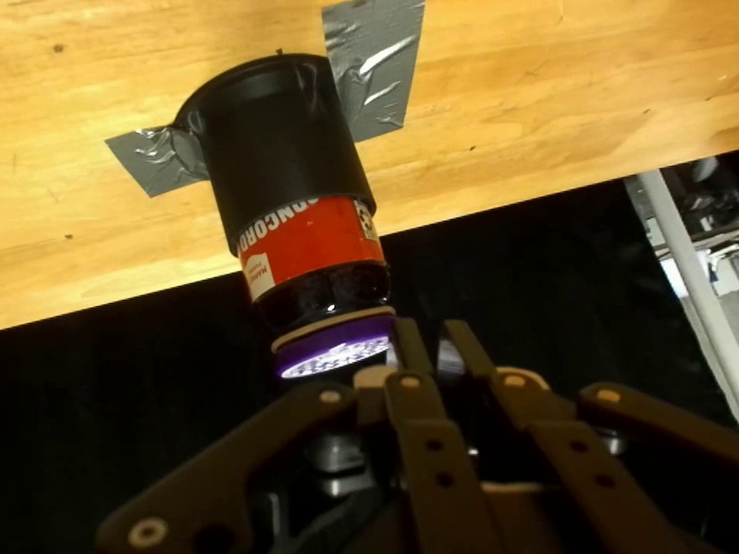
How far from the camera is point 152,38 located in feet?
0.74

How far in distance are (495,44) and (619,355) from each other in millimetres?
708

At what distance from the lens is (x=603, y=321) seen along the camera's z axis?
91.7 cm

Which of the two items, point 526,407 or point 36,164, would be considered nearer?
point 526,407

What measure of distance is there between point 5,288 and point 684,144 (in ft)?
2.10

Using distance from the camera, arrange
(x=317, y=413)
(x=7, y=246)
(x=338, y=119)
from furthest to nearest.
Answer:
(x=7, y=246) > (x=338, y=119) > (x=317, y=413)

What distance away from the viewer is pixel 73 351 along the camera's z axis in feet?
2.25

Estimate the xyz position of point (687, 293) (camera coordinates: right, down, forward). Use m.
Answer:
(0.571, 0.030, 1.062)

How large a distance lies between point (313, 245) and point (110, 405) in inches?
21.21

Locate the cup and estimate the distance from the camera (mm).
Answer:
(311, 238), 250 mm

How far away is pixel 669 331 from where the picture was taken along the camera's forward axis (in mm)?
959

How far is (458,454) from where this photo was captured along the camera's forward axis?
3.77 inches

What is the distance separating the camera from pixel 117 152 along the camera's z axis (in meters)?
0.29

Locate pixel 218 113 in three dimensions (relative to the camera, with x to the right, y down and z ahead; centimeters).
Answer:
(-7.1, -7.7, 26.1)

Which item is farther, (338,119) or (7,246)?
(7,246)

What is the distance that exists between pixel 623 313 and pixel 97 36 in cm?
90.4

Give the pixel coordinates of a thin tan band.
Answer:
[329,323]

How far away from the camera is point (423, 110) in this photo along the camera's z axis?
1.185 feet

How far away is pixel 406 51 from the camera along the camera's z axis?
294 mm
